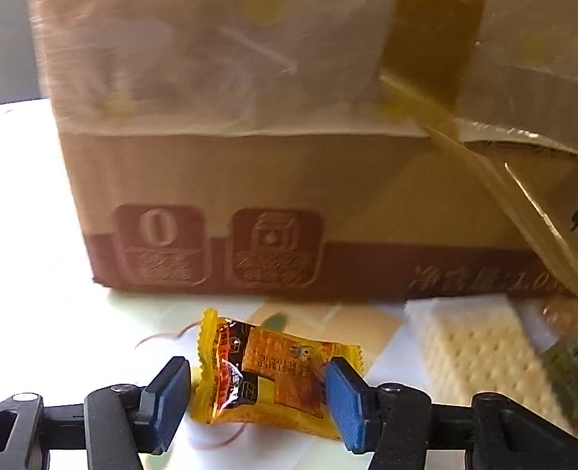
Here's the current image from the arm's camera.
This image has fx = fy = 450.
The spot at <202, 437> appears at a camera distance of 132 mm.
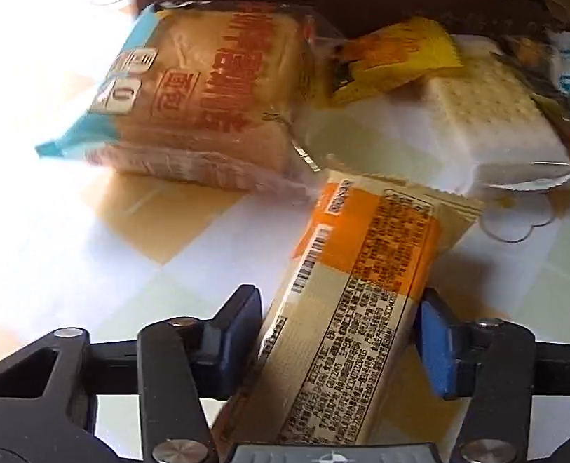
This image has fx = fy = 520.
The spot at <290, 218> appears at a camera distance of 178 mm.
